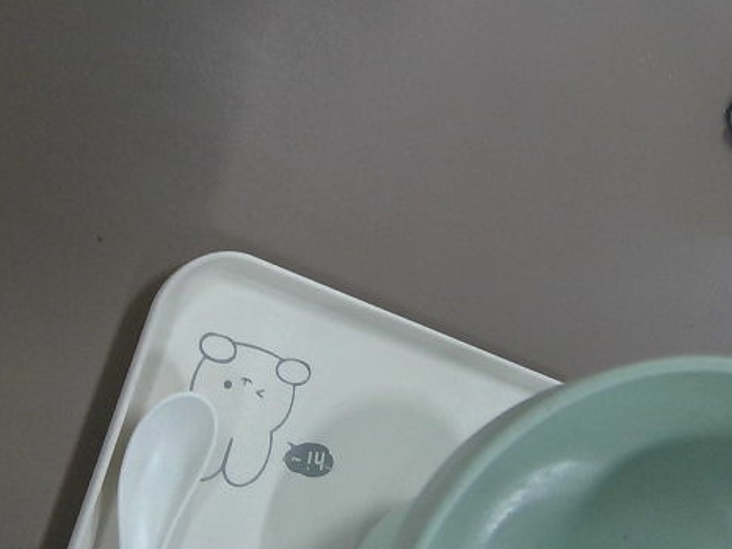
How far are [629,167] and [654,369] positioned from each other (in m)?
0.33

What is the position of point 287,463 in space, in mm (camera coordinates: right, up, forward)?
(-37, -88, 337)

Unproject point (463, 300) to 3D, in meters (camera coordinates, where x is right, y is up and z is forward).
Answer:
(0.053, -0.014, 0.404)

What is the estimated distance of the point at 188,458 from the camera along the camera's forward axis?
0.29 meters

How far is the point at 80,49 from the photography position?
0.28m

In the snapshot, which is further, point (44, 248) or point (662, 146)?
point (662, 146)

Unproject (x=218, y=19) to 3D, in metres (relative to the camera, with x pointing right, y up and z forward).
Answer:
(-0.063, 0.109, 0.309)

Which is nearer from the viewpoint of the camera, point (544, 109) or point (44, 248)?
point (44, 248)

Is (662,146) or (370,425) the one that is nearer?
(370,425)

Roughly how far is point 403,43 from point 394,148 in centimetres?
5.3

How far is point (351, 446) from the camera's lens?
36.0 centimetres

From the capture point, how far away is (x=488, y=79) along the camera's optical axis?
1.342 ft

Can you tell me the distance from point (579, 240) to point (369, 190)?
0.548 ft

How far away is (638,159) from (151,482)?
0.38 m

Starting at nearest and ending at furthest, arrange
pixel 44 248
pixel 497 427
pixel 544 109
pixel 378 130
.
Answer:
1. pixel 497 427
2. pixel 44 248
3. pixel 378 130
4. pixel 544 109

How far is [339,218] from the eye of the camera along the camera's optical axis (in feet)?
1.15

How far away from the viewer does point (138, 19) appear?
288 millimetres

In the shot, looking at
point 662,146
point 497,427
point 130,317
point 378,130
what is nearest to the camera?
point 497,427

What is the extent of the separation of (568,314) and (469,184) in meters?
0.12

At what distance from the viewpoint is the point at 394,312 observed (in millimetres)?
376

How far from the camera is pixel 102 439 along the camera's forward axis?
28.5 cm

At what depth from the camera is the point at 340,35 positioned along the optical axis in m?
0.35

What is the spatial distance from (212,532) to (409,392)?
0.406ft
